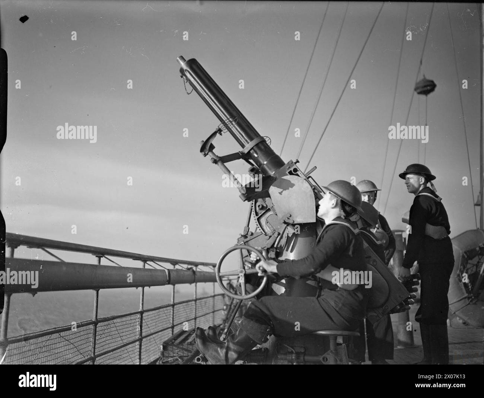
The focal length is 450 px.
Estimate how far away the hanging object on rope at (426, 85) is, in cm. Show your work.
Edges: (416, 82), (434, 91)
Actual size ≈ 21.9 cm
Apparent size = √((434 − 416)² + (91 − 82)²) = 20 px
Depth = focal length × actual size ÷ apparent size = 450 × 21.9 ÷ 20 = 492.8 cm
